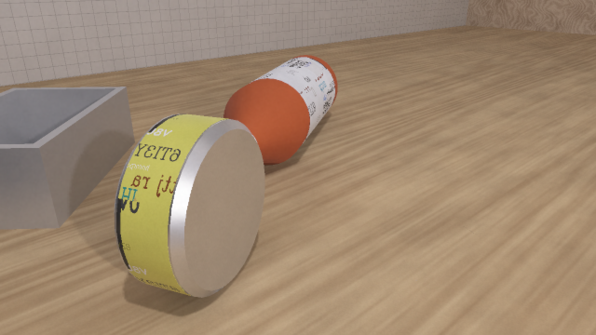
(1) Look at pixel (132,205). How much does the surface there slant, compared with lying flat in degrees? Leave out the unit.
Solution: 68
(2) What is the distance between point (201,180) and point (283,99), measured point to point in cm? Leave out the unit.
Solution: 16.8
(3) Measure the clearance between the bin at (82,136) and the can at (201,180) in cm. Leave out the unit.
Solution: 9.5
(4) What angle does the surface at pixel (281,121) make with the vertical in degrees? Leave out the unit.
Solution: 23
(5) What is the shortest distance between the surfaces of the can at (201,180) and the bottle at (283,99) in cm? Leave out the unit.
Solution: 4.2
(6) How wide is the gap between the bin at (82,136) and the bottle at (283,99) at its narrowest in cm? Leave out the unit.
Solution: 9.2
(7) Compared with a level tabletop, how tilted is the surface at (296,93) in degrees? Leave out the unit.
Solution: 45
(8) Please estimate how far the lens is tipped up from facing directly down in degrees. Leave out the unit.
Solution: 67
